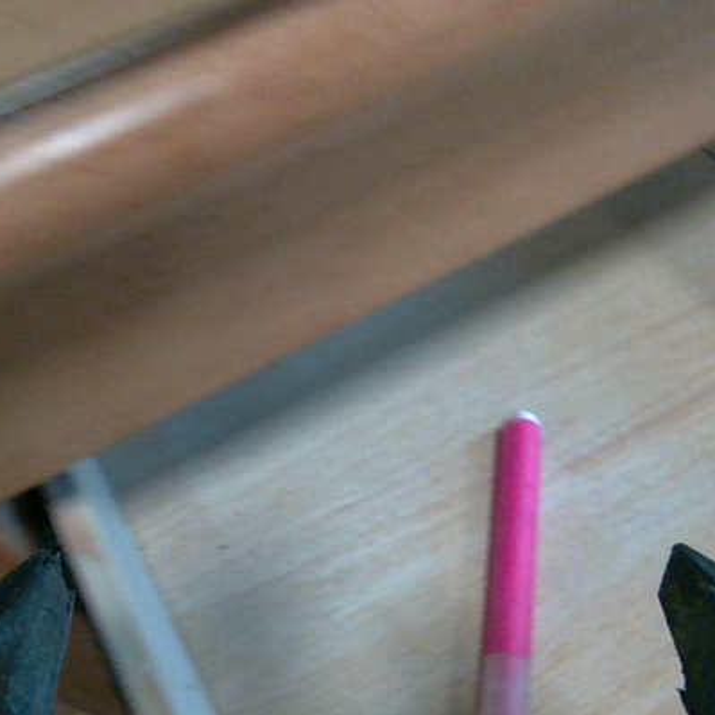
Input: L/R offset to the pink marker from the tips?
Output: It's 6.6 centimeters to the right.
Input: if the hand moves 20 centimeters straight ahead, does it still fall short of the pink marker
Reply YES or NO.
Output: NO
